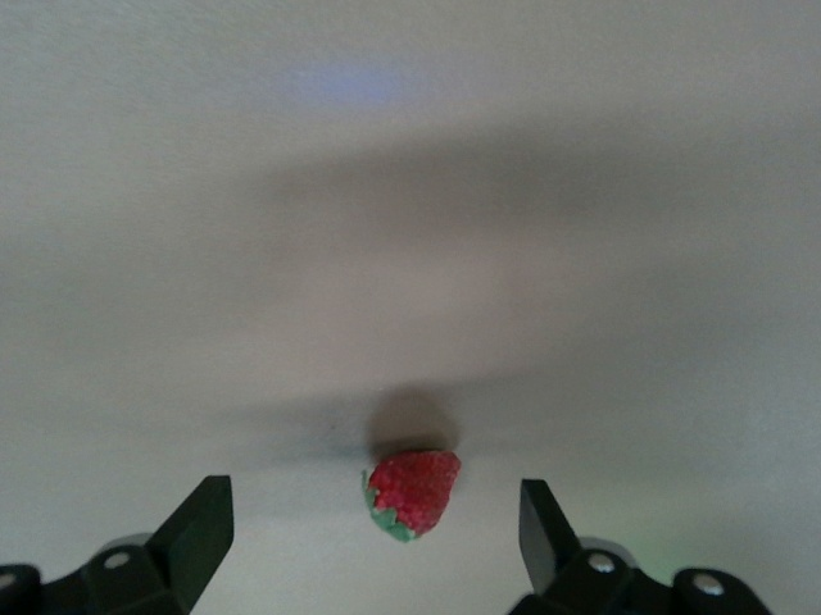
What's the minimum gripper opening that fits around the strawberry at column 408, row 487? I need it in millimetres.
Approx. 30 millimetres
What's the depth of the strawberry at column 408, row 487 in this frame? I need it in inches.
Approx. 6.8 inches
